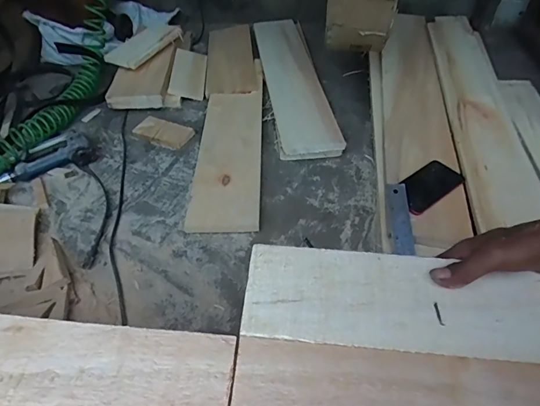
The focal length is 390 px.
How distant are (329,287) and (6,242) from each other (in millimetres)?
625

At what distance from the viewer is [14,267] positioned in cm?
68.5

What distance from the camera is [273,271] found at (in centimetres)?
40.4

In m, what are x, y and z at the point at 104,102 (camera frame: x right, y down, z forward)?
(-0.440, -0.268, 1.029)

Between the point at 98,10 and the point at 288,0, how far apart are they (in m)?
0.568

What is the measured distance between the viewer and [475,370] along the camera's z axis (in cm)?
34.3

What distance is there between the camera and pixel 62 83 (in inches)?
43.87

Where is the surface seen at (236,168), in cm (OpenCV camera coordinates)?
(-7.4, -7.7, 85.7)

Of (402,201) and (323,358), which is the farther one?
(402,201)

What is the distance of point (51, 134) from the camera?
37.72 inches

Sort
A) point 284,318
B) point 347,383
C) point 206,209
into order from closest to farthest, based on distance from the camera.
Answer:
point 347,383 → point 284,318 → point 206,209

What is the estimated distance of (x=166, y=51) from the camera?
112.8cm

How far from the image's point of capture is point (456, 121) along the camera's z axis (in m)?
0.845

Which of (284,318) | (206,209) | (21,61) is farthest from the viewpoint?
(21,61)

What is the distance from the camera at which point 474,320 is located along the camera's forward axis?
0.371m

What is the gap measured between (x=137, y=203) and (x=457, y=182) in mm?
657

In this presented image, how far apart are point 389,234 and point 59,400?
53.2 centimetres

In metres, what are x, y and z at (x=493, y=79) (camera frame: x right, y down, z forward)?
(0.589, -0.326, 1.020)

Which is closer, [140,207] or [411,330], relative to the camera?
[411,330]

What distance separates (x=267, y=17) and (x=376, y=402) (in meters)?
1.304

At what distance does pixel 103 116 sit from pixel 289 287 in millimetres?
845

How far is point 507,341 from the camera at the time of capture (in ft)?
1.180

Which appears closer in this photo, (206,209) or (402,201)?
(402,201)
